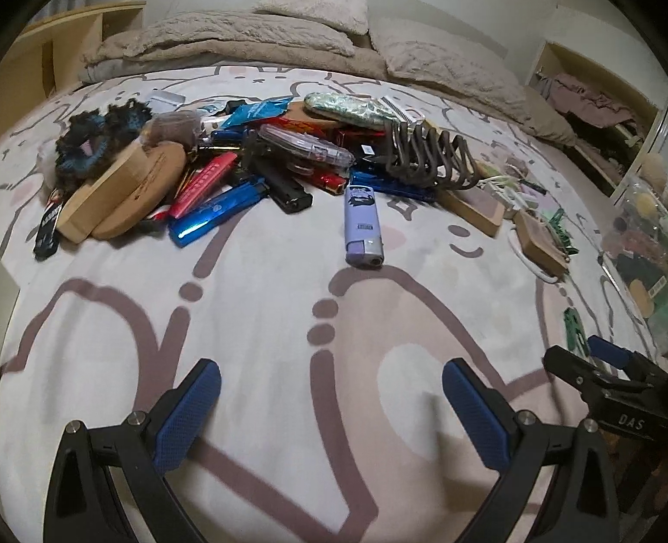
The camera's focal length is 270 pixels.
straight-line distance the blue lighter at (214,214) to the tan wooden case at (124,191): 7 cm
the point at (299,224) camera depth: 18 cm
camera range to the lilac lighter at (362,224): 17 cm
Distance (the point at (299,224), the lilac lighter at (362,224)): 4 cm
the point at (355,285) → the point at (299,234) length: 5 cm
the point at (274,383) depth from viewpoint: 11 cm
